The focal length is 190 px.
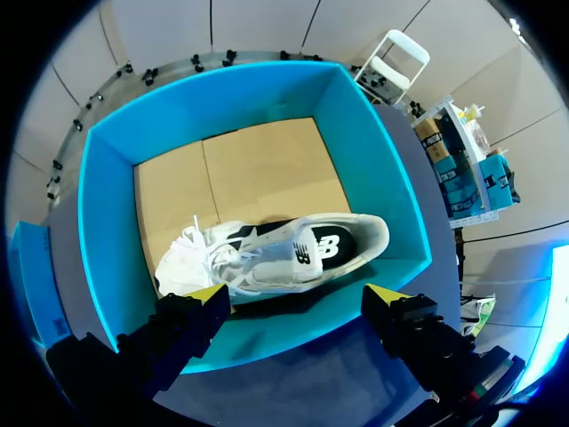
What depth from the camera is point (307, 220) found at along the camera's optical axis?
7.46 inches

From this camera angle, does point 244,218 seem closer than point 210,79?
No

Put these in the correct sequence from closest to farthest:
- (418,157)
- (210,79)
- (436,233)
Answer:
(210,79) < (436,233) < (418,157)

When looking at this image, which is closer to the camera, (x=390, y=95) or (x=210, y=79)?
(x=210, y=79)

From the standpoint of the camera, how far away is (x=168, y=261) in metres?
0.182

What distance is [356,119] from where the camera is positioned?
0.227 m

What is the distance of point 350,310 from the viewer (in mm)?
151

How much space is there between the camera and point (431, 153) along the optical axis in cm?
96.9

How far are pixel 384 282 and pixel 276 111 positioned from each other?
0.300 metres

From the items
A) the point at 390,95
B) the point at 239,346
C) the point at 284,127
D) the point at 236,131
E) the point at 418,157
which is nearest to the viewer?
the point at 239,346

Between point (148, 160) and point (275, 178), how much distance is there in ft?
0.770

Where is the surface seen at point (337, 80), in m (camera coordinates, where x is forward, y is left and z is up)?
(0.220, -0.060, 0.207)

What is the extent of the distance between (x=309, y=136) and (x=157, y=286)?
342mm

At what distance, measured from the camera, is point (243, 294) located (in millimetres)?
168

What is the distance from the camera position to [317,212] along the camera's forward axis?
30.2 centimetres

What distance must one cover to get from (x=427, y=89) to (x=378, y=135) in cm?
224.3

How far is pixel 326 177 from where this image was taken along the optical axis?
0.315 metres

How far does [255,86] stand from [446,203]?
1.352m

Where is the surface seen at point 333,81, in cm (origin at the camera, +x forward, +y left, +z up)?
(22.9, -5.6, 21.2)

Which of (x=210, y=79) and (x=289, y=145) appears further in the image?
(x=289, y=145)

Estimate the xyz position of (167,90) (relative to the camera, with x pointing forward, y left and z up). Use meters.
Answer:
(0.142, 0.153, 0.152)

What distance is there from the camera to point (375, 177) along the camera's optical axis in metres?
0.236

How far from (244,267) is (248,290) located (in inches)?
0.98
